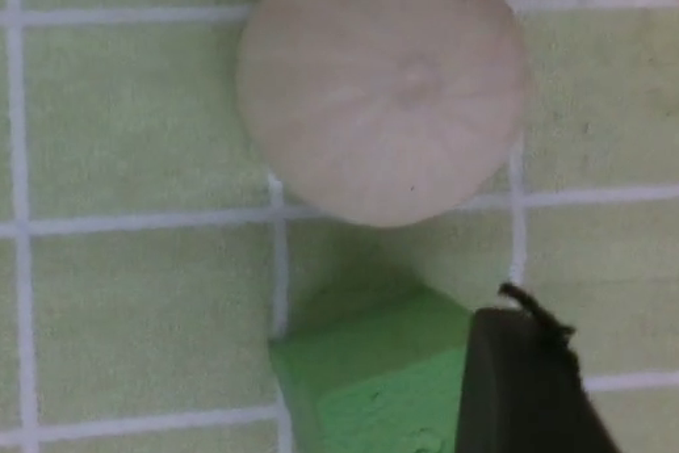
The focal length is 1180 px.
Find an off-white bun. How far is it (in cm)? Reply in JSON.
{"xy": [380, 51], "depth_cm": 19.4}
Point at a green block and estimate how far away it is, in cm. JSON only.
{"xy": [368, 370], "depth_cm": 19.8}
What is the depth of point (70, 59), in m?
0.216
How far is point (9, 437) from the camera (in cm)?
21.6
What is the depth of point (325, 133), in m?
0.196
